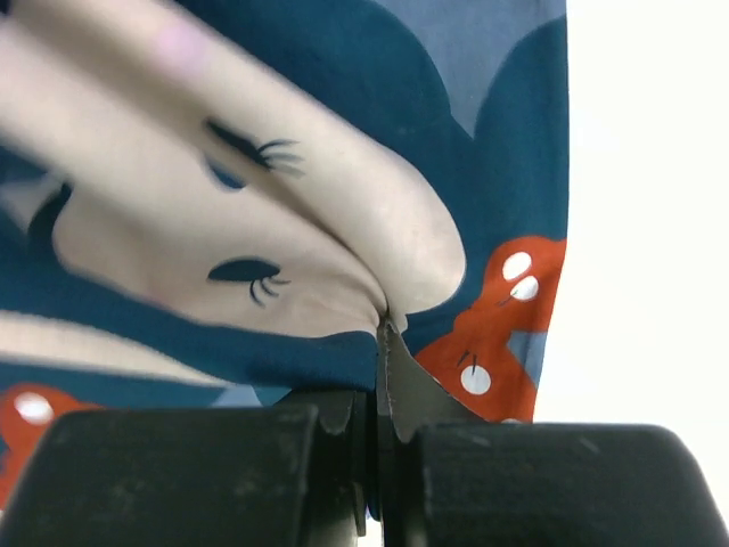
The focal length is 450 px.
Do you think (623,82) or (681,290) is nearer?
(623,82)

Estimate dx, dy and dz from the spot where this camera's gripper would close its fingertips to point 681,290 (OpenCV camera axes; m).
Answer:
(0.110, -0.014, 0.008)

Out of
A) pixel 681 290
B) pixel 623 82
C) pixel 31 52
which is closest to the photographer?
pixel 31 52

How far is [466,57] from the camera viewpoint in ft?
0.39

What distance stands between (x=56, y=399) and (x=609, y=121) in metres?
0.18

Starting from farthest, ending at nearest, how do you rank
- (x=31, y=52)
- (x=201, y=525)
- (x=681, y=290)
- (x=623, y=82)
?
1. (x=681, y=290)
2. (x=623, y=82)
3. (x=31, y=52)
4. (x=201, y=525)

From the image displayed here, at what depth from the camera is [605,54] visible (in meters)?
0.12

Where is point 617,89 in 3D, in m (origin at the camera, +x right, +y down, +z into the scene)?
(0.069, -0.052, 0.123)

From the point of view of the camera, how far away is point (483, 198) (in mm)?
132

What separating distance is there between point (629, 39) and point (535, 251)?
0.06 metres

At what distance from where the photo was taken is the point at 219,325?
0.435 feet

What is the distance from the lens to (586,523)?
0.03 meters

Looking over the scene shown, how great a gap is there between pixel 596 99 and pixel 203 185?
111 mm

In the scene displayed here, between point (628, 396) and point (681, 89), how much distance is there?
0.11 m

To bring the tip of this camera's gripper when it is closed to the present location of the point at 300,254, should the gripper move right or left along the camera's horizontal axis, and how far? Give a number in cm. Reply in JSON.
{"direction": "left", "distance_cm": 2.1}

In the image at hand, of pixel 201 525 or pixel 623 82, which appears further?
pixel 623 82

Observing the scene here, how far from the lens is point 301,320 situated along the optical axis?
0.13 metres

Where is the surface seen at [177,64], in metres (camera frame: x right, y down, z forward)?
(-0.046, -0.050, 0.105)

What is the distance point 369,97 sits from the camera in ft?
0.39

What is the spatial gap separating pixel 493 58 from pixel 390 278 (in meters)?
0.07

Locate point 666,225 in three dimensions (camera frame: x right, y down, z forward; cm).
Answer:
(9.7, -1.6, 14.4)

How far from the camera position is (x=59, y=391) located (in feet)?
0.44

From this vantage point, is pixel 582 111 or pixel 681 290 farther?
pixel 681 290

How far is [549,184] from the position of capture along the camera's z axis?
134 millimetres

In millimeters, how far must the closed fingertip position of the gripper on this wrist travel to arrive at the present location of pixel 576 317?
73

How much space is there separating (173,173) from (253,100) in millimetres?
28

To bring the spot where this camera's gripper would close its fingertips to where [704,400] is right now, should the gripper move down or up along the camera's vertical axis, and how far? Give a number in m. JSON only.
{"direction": "down", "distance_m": 0.033}
